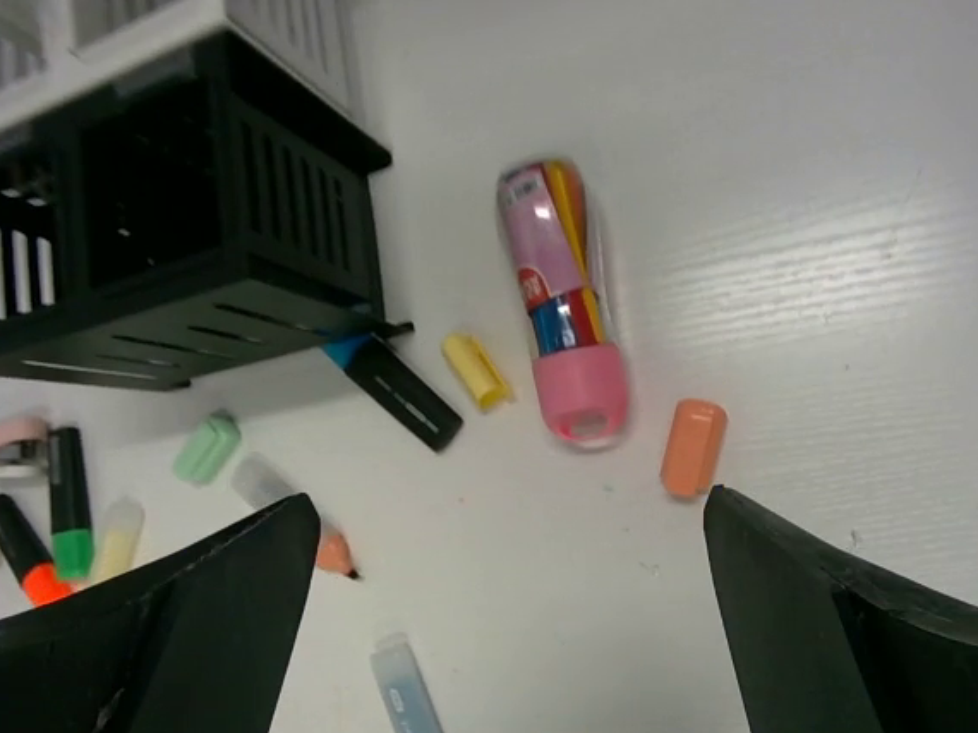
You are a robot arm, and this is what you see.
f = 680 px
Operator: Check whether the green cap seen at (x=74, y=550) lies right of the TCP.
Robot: No.
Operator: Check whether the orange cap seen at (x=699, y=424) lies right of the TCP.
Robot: Yes.
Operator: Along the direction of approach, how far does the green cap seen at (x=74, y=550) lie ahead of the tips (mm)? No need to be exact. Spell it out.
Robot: One hundred forty-two millimetres.
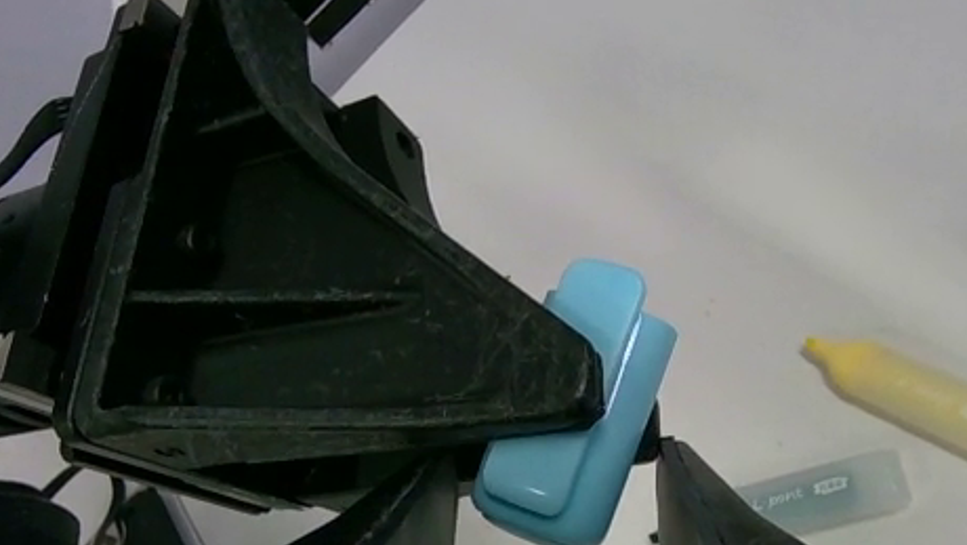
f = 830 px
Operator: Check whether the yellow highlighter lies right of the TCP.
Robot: Yes.
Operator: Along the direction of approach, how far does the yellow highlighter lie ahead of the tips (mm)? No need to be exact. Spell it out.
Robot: Ninety-nine millimetres.
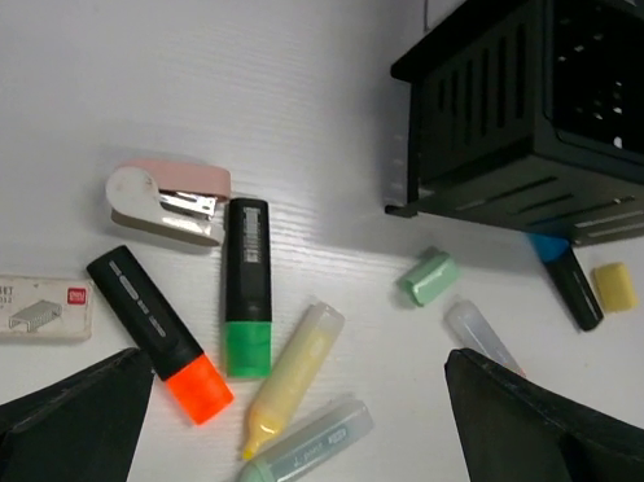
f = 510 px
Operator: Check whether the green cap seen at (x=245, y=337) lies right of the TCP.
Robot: No.
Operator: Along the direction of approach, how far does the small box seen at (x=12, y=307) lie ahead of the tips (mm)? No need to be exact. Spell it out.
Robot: Sixty-nine millimetres.
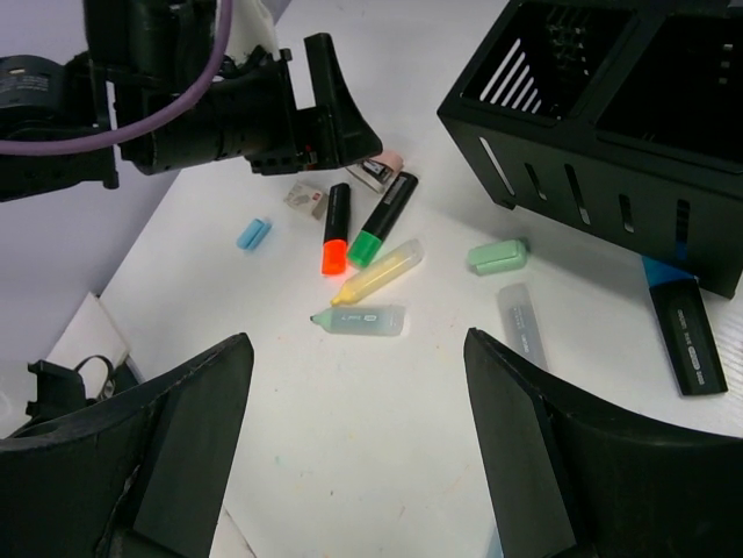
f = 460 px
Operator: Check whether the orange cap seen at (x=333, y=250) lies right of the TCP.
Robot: No.
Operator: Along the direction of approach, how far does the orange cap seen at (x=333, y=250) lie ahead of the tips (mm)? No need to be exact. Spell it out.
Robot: Two hundred forty-six millimetres.
